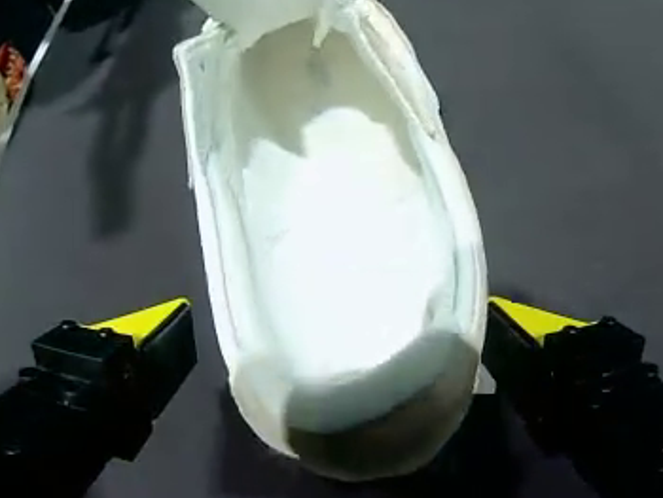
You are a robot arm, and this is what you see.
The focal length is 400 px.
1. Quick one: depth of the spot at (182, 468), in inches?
6.9 inches
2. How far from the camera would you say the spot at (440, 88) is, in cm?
22.9 centimetres
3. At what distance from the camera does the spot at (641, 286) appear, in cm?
16.1 centimetres
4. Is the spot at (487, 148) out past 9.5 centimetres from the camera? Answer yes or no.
Yes
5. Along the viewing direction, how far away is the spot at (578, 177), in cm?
19.0 centimetres
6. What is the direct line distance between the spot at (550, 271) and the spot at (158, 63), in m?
0.328 metres
